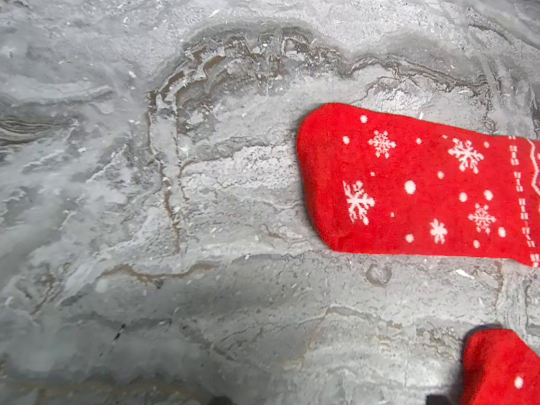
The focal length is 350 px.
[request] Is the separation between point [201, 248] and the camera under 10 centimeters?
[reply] No.
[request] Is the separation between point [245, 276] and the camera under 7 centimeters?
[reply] No.
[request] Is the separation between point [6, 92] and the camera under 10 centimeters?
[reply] No.
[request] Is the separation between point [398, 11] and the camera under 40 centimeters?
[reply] Yes.
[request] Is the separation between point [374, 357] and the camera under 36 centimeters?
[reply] Yes.
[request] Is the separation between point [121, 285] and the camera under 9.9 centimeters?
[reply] No.
